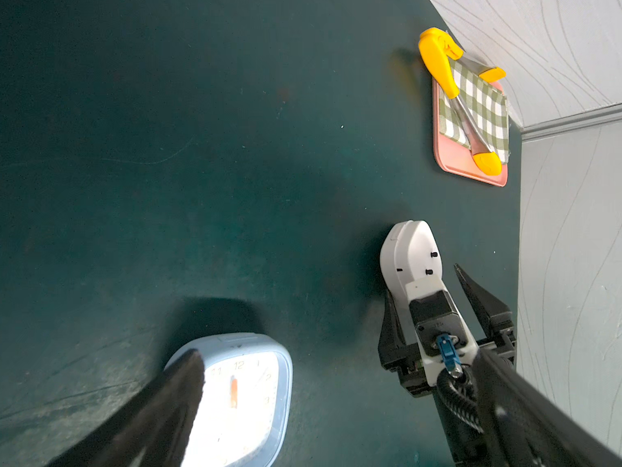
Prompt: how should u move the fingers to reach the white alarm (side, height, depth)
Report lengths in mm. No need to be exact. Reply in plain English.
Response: From the current fingertip position, the white alarm is reached by moving 73 mm left, 133 mm down and 52 mm forward.

